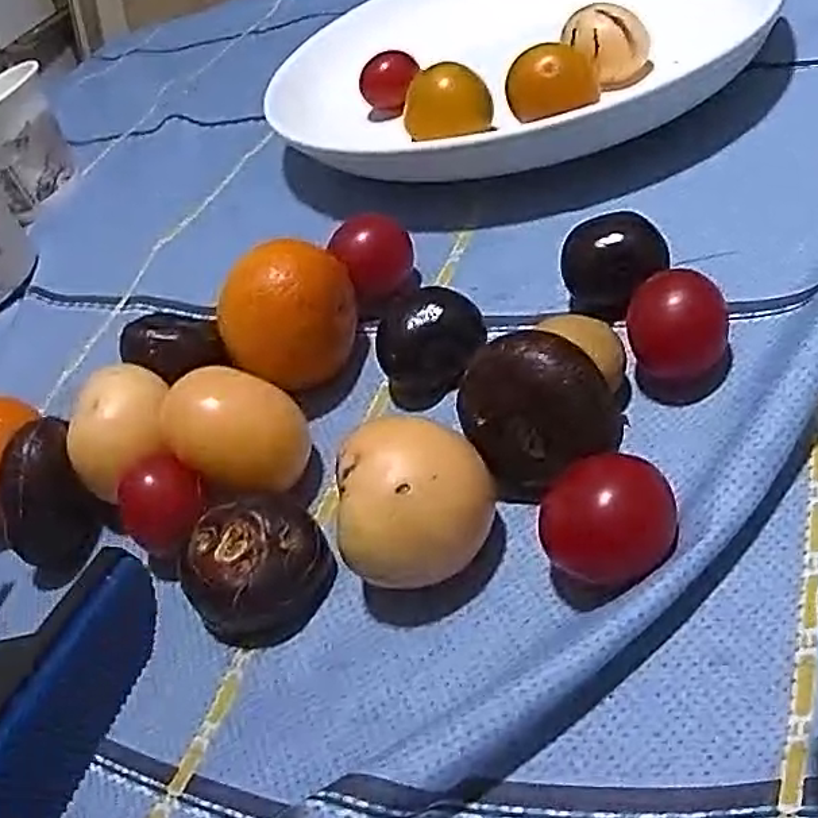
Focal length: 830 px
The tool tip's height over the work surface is 5.9 cm.
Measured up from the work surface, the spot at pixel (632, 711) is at 0.0 cm.
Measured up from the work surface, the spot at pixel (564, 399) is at 2.8 cm.
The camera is 16.6 cm above the work surface.
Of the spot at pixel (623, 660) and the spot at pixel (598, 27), the spot at pixel (598, 27) is higher.
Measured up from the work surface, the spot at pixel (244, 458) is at 2.4 cm.
